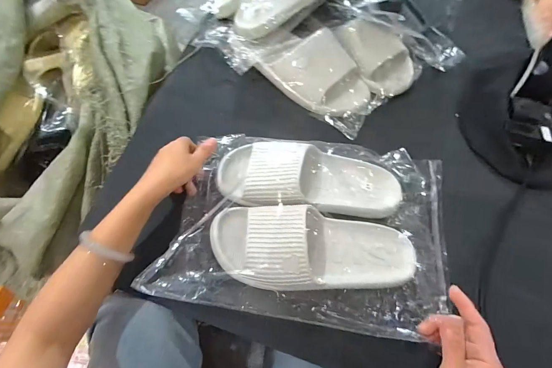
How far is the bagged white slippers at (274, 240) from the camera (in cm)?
39.3
